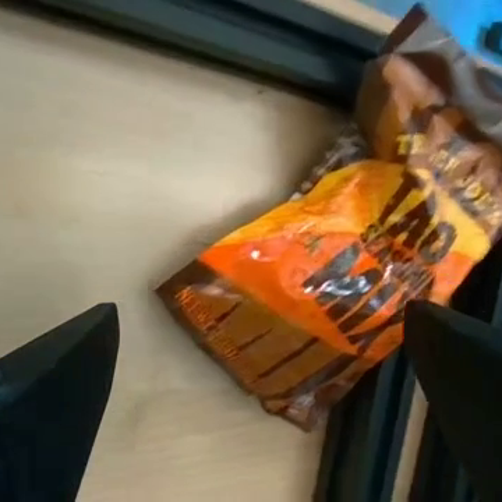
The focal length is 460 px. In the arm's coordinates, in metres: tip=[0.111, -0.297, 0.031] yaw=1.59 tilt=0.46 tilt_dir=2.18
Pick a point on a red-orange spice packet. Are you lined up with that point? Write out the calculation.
Red-orange spice packet: at (354, 279)
Where the gripper would land: (211, 302)
Error right in the picture ≈ 0.041 m
Error up in the picture ≈ 0.006 m
Picture right, in the arm's axes = (cos(yaw), sin(yaw)) = (cos(1.59), sin(1.59)) = (-0.019, 1.000)
Picture up, in the arm's axes = (-sin(yaw), cos(yaw)) = (-1.000, -0.019)
Move = error right × picture right + error up × picture up = 0.041 × (-0.019, 1.000) + 0.006 × (-1.000, -0.019) = (-0.007, 0.041) m
Goal = tip + move = (0.111, -0.297) + (-0.007, 0.041) = (0.104, -0.256) m
Length of the move = √((-0.007)² + 0.041²) = 0.042 m
Lined up (within 0.02 m)? 0.042 ≥ 0.02, so no
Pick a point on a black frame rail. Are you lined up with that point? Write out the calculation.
Black frame rail: at (381, 405)
Where the gripper would land: (211, 302)
Error right in the picture ≈ 0.072 m
Error up in the picture ≈ -0.047 m
Picture right, in the arm's axes = (cos(yaw), sin(yaw)) = (cos(1.59), sin(1.59)) = (-0.019, 1.000)
Picture up, in the arm's axes = (-sin(yaw), cos(yaw)) = (-1.000, -0.019)
Move = error right × picture right + error up × picture up = 0.072 × (-0.019, 1.000) + (-0.047) × (-1.000, -0.019) = (0.046, 0.073) m
Goal = tip + move = (0.111, -0.297) + (0.046, 0.073) = (0.157, -0.224) m
Length of the move = √(0.046² + 0.073²) = 0.086 m
Lined up (within 0.02 m)? 0.086 ≥ 0.02, so no
